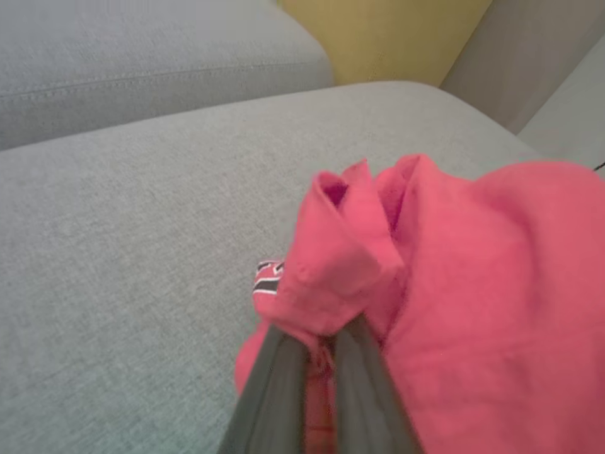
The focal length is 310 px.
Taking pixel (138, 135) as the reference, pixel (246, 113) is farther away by 6 centimeters.
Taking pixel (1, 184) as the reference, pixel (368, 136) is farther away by 15 centimeters.
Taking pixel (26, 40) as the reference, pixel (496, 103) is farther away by 35 centimeters.
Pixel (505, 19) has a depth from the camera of 60 centimeters.
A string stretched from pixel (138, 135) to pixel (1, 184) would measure 9 centimeters.
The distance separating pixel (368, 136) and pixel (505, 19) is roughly 54 centimeters.
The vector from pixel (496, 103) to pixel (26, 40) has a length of 80 centimeters.
